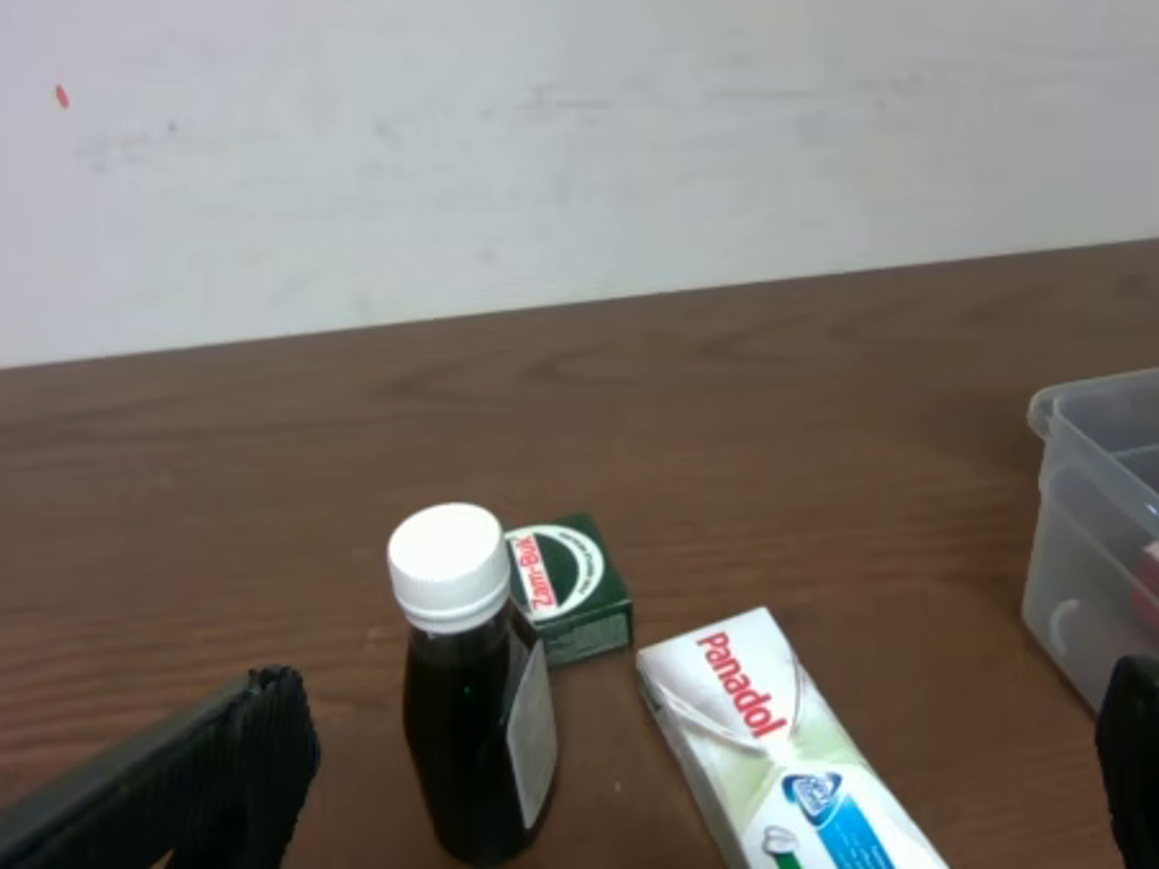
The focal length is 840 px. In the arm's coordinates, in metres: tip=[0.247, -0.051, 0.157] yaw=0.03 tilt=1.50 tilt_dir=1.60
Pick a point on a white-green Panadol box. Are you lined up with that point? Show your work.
White-green Panadol box: pixel (796, 803)
Going straight down, the gripper lands: below the image
Offset right in the image ≈ 0.031 m
Offset up in the image ≈ 0.081 m
Image right, in the arm's axes = (cos(yaw), sin(yaw)) = (cos(0.03), sin(0.03)) = (1.000, 0.030)
Image up, in the arm's axes = (-sin(yaw), cos(yaw)) = (-0.030, 1.000)
Move = offset right × image right + offset up × image up = 0.031 × (1.000, 0.030) + 0.081 × (-0.030, 1.000) = (0.029, 0.082) m
Goal = tip + move = (0.247, -0.051) + (0.029, 0.082) = (0.276, 0.031) m
Distance to move = √(0.029² + 0.082²) = 0.087 m
Lined up (within 0.02 m)? 0.087 ≥ 0.02, so no
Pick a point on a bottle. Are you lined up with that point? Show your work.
Bottle: pixel (478, 706)
Going straight down, the gripper lands: below the image
Offset right in the image ≈ -0.054 m
Offset up in the image ≈ 0.085 m
Image right, in the arm's axes = (cos(yaw), sin(yaw)) = (cos(0.03), sin(0.03)) = (1.000, 0.030)
Image up, in the arm's axes = (-sin(yaw), cos(yaw)) = (-0.030, 1.000)
Move = offset right × image right + offset up × image up = -0.054 × (1.000, 0.030) + 0.085 × (-0.030, 1.000) = (-0.057, 0.083) m
Goal = tip + move = (0.247, -0.051) + (-0.057, 0.083) = (0.190, 0.032) m
Distance to move = √((-0.057)² + 0.083²) = 0.101 m
Lined up (within 0.02 m)? 0.101 ≥ 0.02, so no
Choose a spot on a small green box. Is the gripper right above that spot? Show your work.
Small green box: pixel (567, 588)
Going straight down, the gripper lands: below the image
Offset right in the image ≈ -0.046 m
Offset up in the image ≈ 0.177 m
Image right, in the arm's axes = (cos(yaw), sin(yaw)) = (cos(0.03), sin(0.03)) = (1.000, 0.030)
Image up, in the arm's axes = (-sin(yaw), cos(yaw)) = (-0.030, 1.000)
Move = offset right × image right + offset up × image up = -0.046 × (1.000, 0.030) + 0.177 × (-0.030, 1.000) = (-0.051, 0.176) m
Goal = tip + move = (0.247, -0.051) + (-0.051, 0.176) = (0.196, 0.125) m
Distance to move = √((-0.051)² + 0.176²) = 0.183 m
Lined up (within 0.02 m)? 0.183 ≥ 0.02, so no
